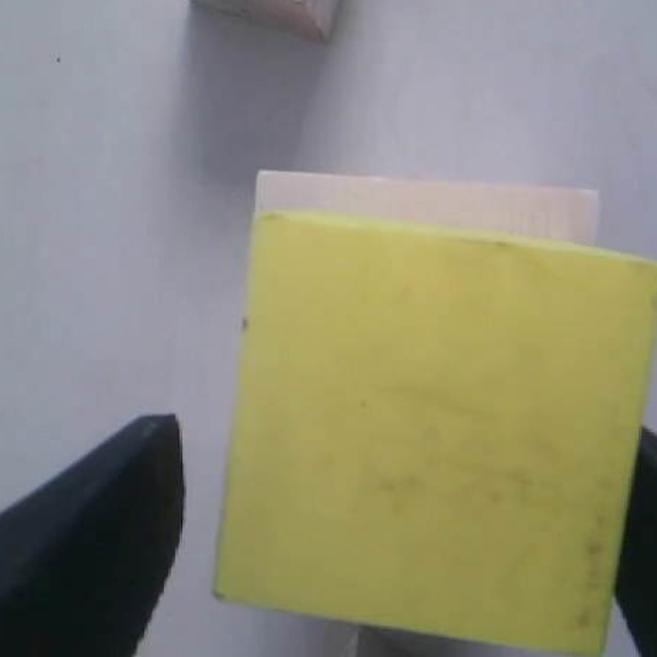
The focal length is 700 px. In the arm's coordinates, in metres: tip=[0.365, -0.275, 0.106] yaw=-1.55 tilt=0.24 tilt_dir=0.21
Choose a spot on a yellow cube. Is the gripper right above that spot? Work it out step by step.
Yellow cube: at (443, 382)
Going straight down, the gripper lands at: (399, 470)
Offset right in the image ≈ 0.007 m
Offset up in the image ≈ 0.020 m
Image right, in the arm's axes = (cos(yaw), sin(yaw)) = (cos(-1.55), sin(-1.55)) = (0.021, -1.000)
Image up, in the arm's axes = (-sin(yaw), cos(yaw)) = (1.000, 0.021)
Move = offset right · image right + offset up · image up = 0.007 · (0.021, -1.000) + 0.020 · (1.000, 0.021) = (0.020, -0.007) m
Target = tip + move = (0.365, -0.275) + (0.020, -0.007) = (0.385, -0.282) m
Distance to move = √(0.020² + (-0.007)²) = 0.021 m
Lined up (within 0.02 m)? 0.021 ≥ 0.02, so no
